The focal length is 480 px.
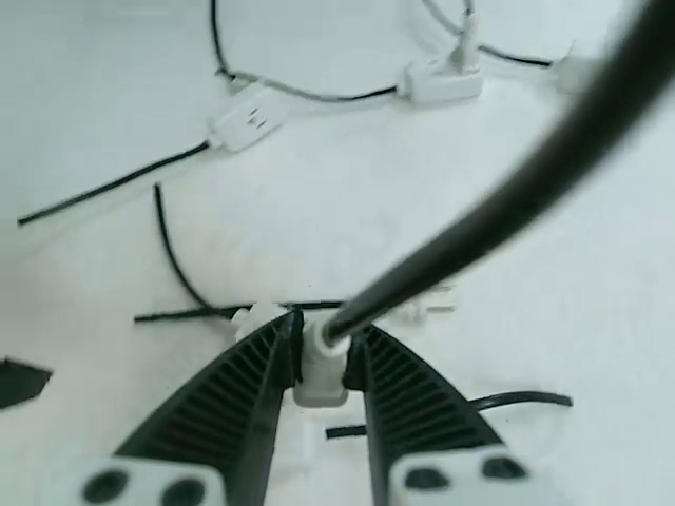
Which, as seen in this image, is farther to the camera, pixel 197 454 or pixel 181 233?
pixel 181 233

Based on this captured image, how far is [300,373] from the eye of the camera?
0.418ft

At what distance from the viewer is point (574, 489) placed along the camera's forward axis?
20.4cm

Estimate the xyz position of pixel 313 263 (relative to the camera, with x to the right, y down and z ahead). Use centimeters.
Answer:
(-1.0, 1.0, 27.3)

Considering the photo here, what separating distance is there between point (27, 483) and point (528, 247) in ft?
0.943

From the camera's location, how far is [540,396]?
8.64 inches

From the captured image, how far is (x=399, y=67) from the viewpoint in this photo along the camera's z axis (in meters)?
0.321

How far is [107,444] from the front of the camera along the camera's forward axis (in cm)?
24.7

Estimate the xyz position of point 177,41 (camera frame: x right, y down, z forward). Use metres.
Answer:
(-0.120, -0.159, 0.375)

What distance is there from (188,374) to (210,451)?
187 millimetres

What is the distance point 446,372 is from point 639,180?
0.147 m

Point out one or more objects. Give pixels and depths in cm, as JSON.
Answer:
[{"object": "white two-prong plug", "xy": [317, 369], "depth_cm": 12.3}]

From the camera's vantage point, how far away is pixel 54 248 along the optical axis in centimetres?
31.1

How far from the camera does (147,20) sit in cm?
39.3

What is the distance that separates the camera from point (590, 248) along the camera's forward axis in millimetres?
246

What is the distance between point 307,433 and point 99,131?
0.862ft

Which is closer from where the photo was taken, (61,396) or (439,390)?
(439,390)

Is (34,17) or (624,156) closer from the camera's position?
(624,156)
